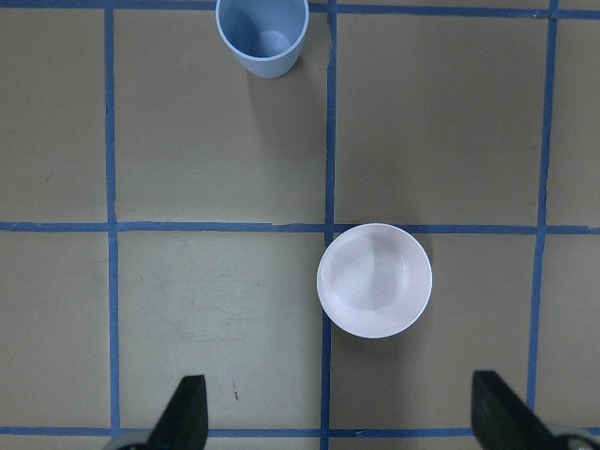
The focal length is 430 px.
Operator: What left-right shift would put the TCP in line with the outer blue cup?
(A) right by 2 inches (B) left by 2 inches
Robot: B
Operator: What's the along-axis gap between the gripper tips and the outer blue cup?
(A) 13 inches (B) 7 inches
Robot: A
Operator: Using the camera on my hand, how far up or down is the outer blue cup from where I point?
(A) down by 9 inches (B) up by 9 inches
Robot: B
